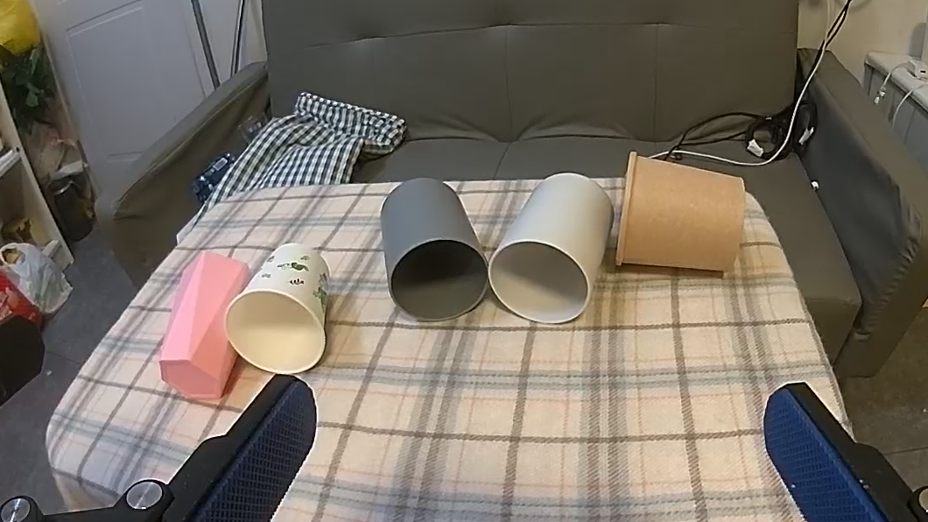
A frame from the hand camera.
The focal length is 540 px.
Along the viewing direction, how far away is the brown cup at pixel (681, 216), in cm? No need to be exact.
37 centimetres

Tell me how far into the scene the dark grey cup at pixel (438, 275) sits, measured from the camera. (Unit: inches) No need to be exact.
16 inches

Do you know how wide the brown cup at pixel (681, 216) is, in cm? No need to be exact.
9 centimetres

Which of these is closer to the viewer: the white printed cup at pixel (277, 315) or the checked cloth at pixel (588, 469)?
the checked cloth

